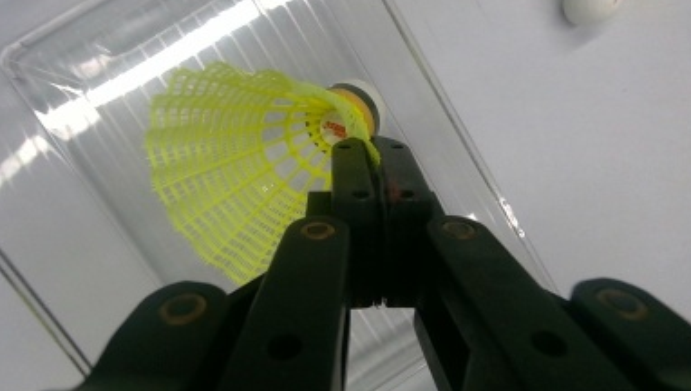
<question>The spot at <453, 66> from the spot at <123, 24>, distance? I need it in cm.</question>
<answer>Estimated: 17.1 centimetres.</answer>
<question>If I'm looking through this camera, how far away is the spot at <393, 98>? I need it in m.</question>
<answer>That's 0.212 metres.</answer>
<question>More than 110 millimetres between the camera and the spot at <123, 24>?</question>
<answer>Yes</answer>
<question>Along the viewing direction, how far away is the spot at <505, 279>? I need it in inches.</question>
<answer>Estimated at 2.6 inches.</answer>
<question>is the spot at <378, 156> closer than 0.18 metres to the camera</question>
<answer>Yes</answer>
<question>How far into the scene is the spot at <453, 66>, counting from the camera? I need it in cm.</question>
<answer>That's 21.4 centimetres.</answer>
